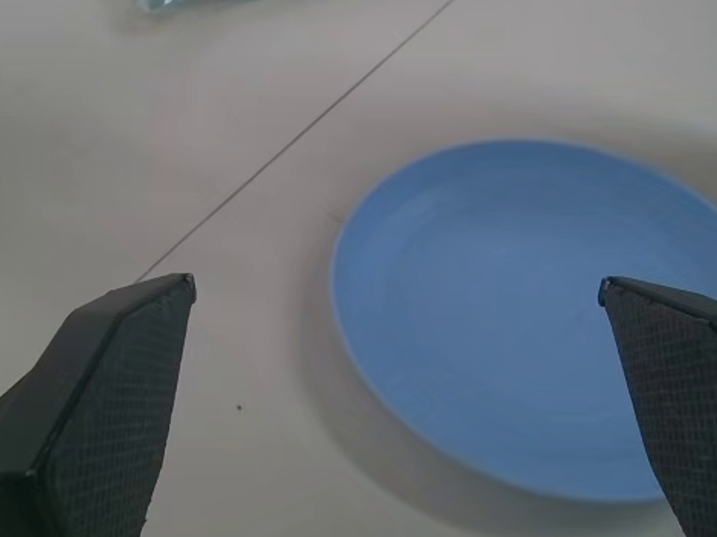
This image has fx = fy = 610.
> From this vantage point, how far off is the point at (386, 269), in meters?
0.282 m.
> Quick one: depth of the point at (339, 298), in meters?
0.258 m.
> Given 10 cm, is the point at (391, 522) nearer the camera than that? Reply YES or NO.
NO.
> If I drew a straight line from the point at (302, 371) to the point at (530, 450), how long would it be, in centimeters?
9.5 cm.
